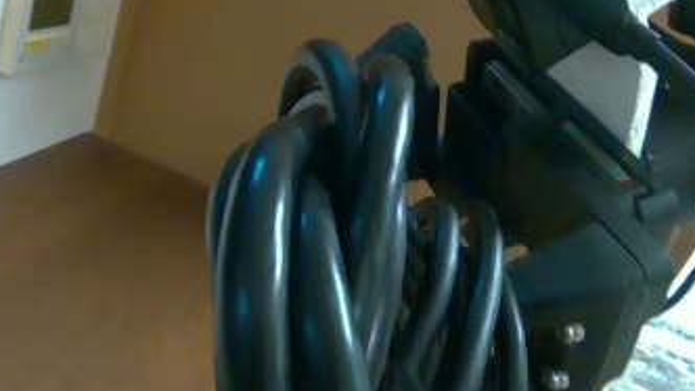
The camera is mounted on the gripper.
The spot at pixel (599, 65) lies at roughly 19.7 cm from the camera.
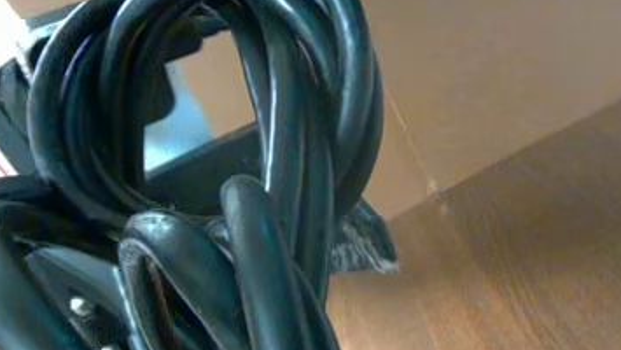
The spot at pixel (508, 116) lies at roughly 95.5 cm from the camera.
